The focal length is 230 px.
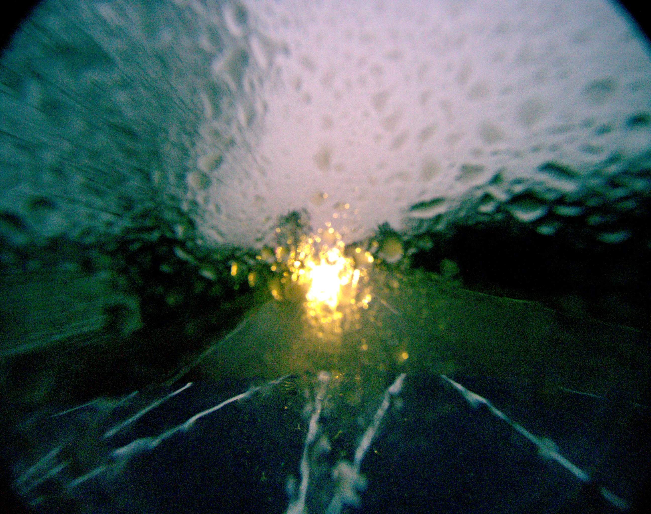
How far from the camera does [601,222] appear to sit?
9.57 metres

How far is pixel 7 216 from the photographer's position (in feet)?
14.8

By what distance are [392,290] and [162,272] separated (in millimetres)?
9020

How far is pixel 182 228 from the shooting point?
794cm

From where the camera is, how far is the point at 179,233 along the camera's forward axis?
809 cm

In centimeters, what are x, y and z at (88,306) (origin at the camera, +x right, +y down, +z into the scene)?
(-1883, 373, 1808)

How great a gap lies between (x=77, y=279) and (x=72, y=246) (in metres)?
53.1

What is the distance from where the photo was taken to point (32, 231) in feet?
15.7

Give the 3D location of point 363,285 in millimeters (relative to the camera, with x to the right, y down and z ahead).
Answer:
(2079, 1475, 13150)

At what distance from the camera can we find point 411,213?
4151 centimetres

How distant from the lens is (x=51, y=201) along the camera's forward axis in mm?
5583

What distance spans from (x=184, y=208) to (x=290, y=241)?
98.1ft

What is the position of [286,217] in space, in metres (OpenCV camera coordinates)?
(-6.51, -6.87, 37.13)

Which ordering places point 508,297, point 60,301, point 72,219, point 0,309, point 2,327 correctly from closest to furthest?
point 72,219 < point 508,297 < point 2,327 < point 0,309 < point 60,301

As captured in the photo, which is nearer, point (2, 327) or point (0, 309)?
point (2, 327)

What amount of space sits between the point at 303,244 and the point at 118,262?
3662 cm

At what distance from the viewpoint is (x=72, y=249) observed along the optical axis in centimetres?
591

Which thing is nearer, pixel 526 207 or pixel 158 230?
pixel 158 230

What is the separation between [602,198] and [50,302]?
37.8 m

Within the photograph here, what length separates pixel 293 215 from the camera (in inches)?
1466

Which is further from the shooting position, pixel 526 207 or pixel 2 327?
pixel 2 327

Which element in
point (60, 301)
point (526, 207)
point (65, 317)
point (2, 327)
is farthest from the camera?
point (60, 301)

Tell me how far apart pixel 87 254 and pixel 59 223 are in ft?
3.75
